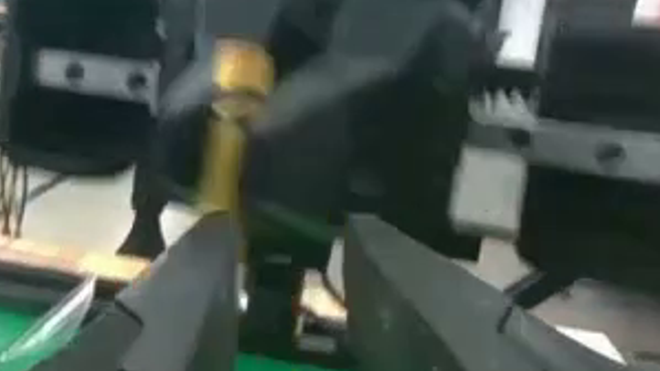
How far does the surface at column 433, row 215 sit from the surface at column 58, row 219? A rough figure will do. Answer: 330 centimeters
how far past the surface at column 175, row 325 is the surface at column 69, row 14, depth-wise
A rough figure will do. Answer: 12 centimeters
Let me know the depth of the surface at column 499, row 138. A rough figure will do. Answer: 19 centimeters
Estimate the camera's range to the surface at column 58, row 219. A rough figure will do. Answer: 322 centimeters
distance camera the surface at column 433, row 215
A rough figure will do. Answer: 18 centimeters
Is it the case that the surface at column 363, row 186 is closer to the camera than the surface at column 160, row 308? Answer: no
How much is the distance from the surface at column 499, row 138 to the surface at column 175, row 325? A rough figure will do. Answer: 14 centimeters
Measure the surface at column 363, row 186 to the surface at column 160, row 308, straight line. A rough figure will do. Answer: 10 centimeters
